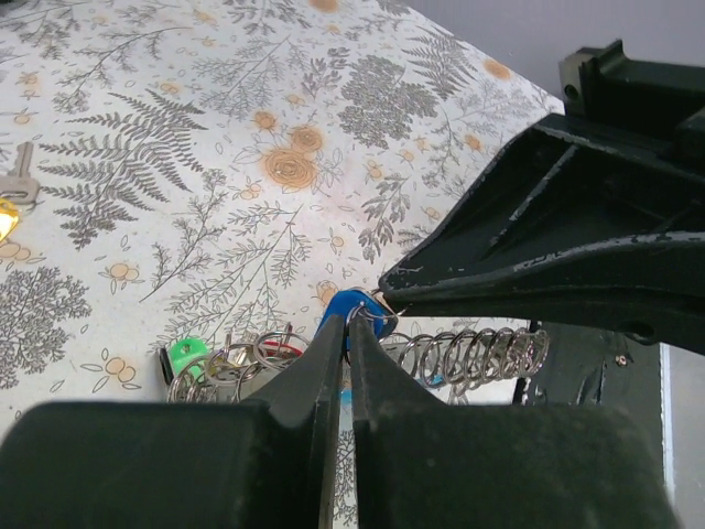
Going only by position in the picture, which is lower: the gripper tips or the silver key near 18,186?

The gripper tips.

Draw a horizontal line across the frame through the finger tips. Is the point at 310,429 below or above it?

Below.

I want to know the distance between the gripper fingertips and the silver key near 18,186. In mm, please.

247 mm.

